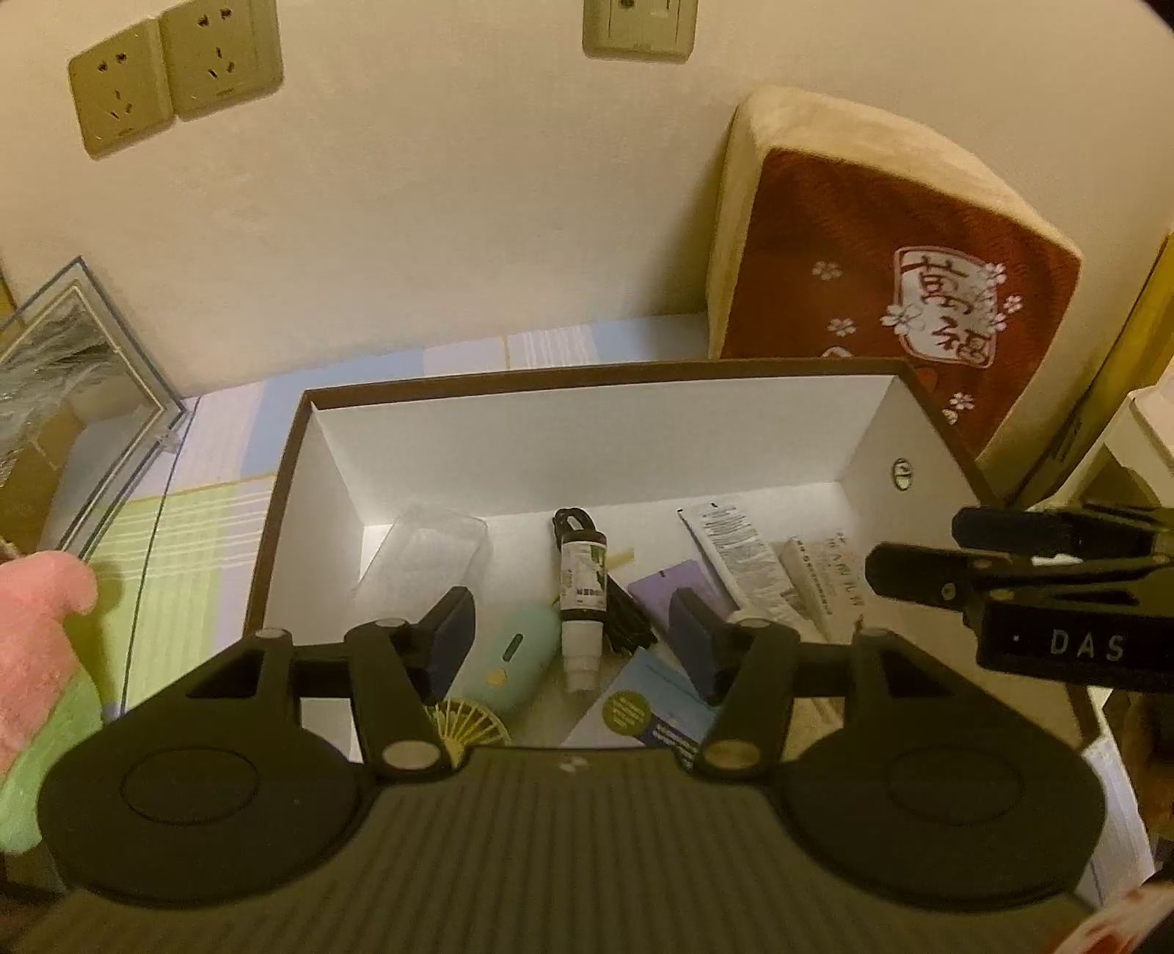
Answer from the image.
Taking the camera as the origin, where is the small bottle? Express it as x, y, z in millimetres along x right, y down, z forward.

(7, 43, 282)

